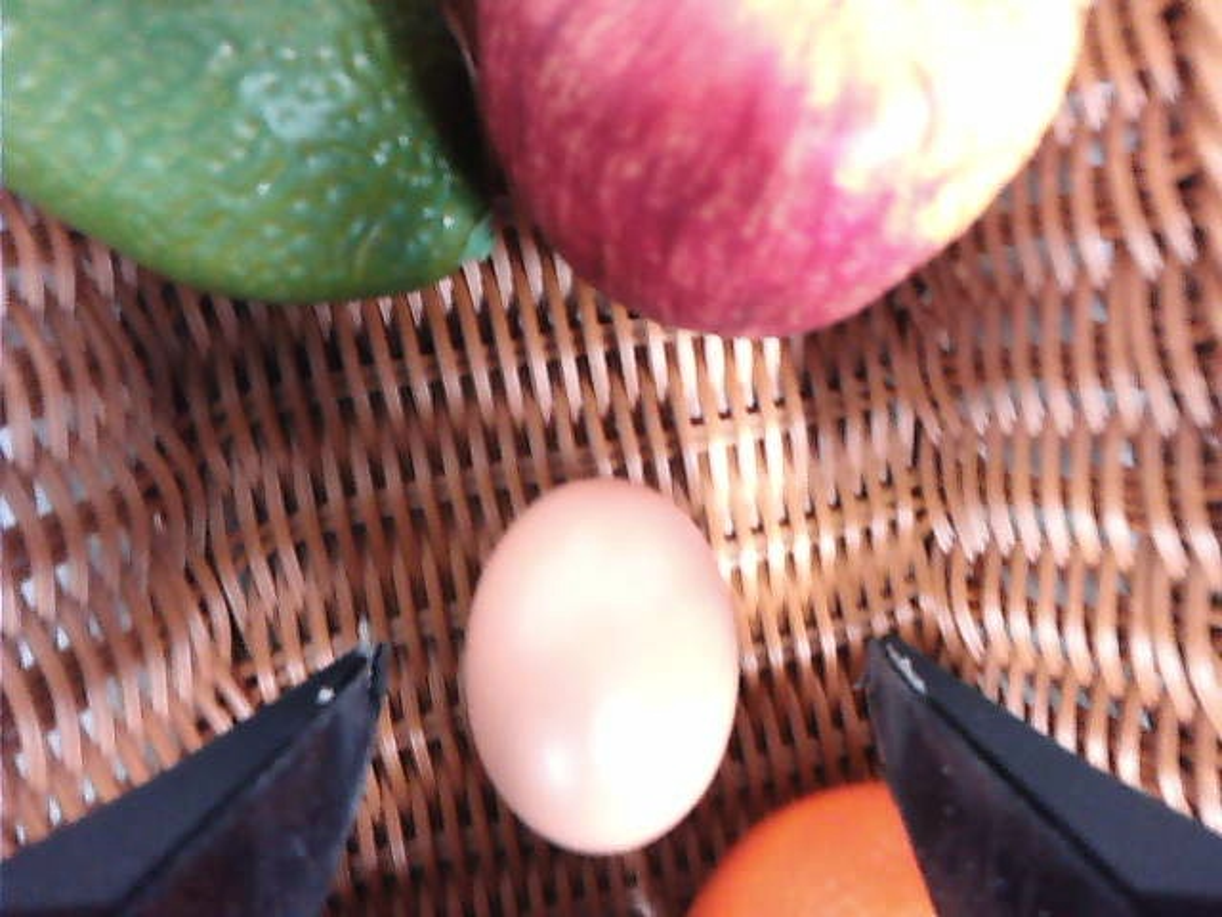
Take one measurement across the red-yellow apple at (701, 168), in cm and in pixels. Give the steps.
Real size ≈ 6.0 cm
Opposite edges: (505, 168), (1020, 168)
Apparent size = 1020 − 505 = 515 px
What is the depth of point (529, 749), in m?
0.126
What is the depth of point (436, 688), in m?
0.161
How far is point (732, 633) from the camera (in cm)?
13.5
